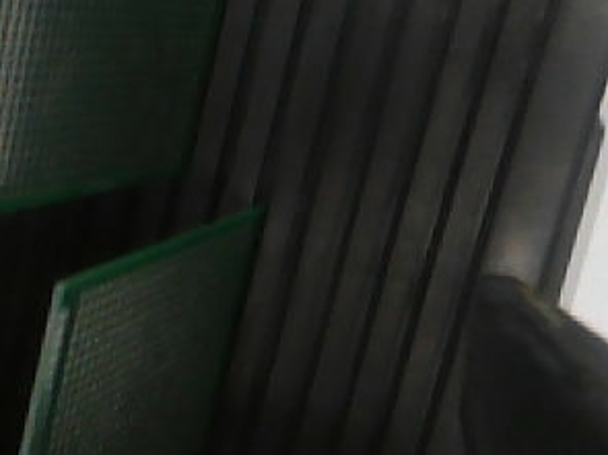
Is the spot at pixel (374, 283) at less than 11 centimeters from the camera? (yes/no)
Answer: no
how far away is the spot at pixel (268, 365) from the spot at pixel (326, 313)
Use cm.
Answer: 1.9 centimeters
The spot at pixel (250, 188) vs the spot at pixel (120, 29), which is nearer the lens?
Answer: the spot at pixel (120, 29)
I want to know how far the spot at pixel (326, 313) is from the camera. Use cm.
Answer: 23.9 centimeters
Check: the spot at pixel (367, 421) nearer than 14 centimeters to camera? (yes/no)
Answer: no
What is the distance between the camera and the spot at pixel (235, 215)? Use cm.
Answer: 22.1 centimeters
